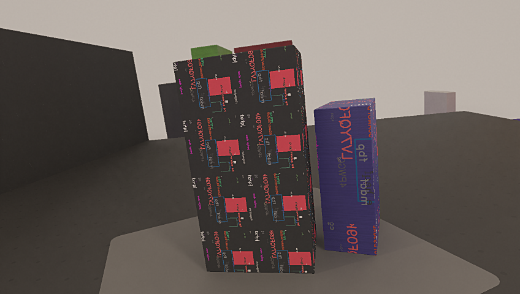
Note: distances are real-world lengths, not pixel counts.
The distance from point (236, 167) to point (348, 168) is 11.1 cm.
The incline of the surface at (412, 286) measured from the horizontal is 0 degrees.
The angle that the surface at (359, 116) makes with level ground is 90 degrees.
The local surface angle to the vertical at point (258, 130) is 0 degrees.
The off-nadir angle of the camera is 79 degrees.
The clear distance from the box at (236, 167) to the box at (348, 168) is 1.0 cm.
